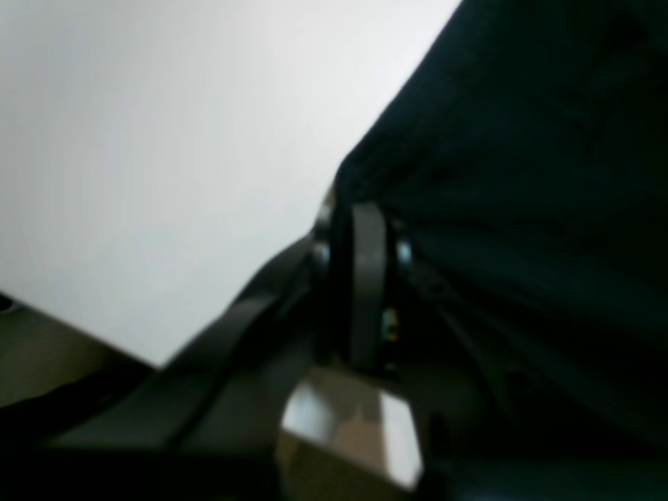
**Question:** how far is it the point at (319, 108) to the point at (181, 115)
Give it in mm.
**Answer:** 56 mm

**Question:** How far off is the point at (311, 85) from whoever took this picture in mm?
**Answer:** 150 mm

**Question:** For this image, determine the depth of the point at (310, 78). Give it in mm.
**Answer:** 150 mm

